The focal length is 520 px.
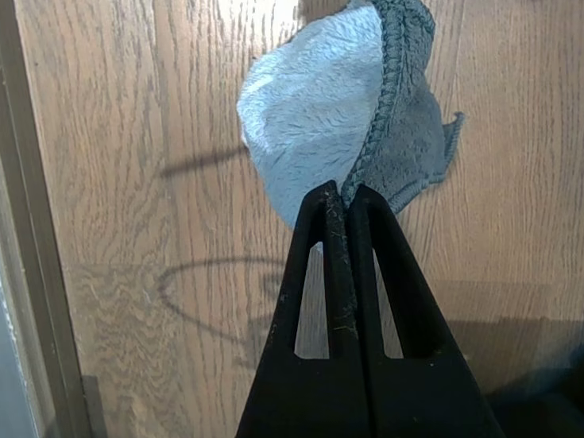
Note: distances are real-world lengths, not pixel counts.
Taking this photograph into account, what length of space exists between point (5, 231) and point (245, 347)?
10.82 inches

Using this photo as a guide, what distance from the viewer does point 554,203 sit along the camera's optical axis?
19.61 inches

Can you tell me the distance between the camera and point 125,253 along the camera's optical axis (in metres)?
0.55

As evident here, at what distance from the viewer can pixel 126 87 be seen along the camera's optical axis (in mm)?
476

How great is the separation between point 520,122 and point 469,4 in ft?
0.38

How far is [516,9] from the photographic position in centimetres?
43.0

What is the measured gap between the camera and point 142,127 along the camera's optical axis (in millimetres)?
492

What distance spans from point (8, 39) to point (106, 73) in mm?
83

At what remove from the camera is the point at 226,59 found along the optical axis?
0.46 m

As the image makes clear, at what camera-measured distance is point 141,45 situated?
0.46m

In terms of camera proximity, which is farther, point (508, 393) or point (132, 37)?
point (508, 393)

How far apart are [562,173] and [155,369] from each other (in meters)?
0.49

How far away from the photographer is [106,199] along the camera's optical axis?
0.53 m

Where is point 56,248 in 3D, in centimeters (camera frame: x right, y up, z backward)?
(-25.1, -3.2, -55.4)

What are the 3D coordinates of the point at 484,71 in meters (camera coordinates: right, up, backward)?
(0.169, 0.129, -0.452)

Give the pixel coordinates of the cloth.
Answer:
[338, 116]
